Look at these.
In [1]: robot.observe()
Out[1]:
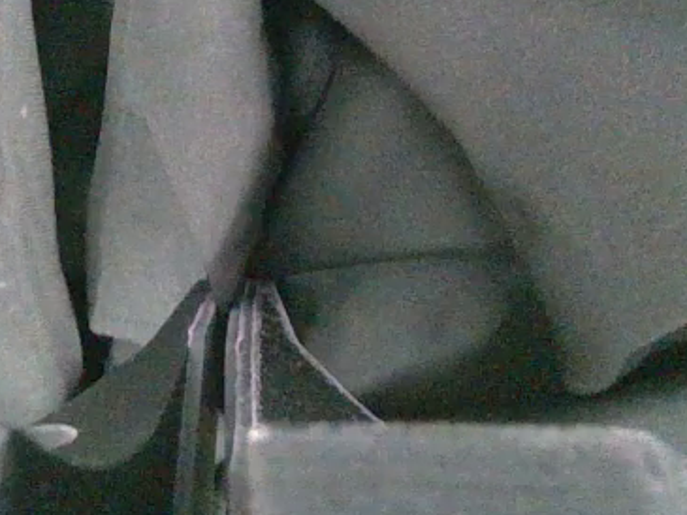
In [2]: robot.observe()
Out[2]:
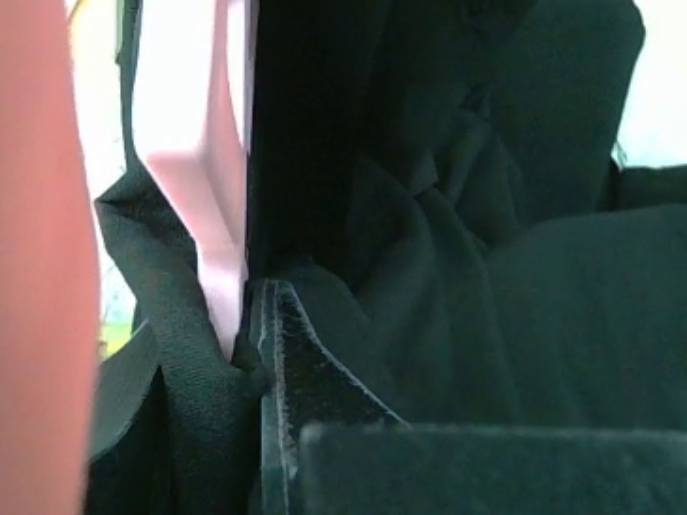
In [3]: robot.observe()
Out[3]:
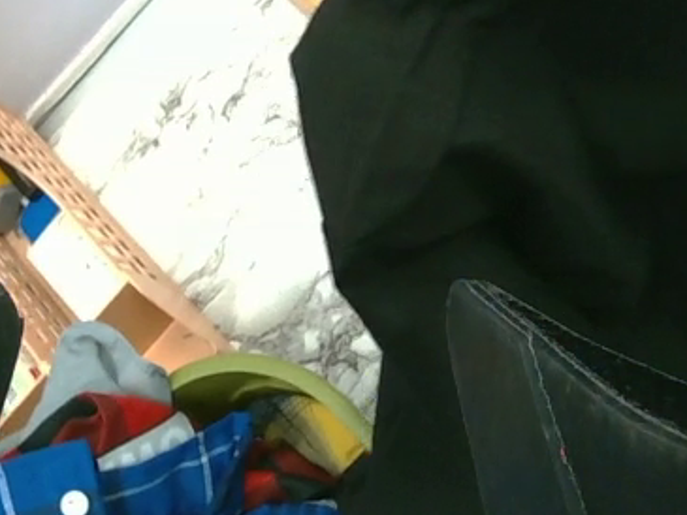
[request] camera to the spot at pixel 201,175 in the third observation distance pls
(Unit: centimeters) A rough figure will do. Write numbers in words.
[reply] fifty-seven centimetres
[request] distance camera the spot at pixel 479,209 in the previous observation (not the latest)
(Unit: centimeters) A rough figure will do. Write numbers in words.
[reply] thirty-eight centimetres
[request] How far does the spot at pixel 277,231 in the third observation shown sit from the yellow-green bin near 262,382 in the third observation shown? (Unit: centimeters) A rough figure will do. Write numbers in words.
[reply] nineteen centimetres
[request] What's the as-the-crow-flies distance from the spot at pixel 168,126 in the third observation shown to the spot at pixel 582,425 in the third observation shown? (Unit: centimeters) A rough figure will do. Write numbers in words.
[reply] fifty-four centimetres
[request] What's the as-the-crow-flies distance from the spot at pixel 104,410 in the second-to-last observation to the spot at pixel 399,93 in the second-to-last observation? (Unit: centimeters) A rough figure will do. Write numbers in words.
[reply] eighteen centimetres
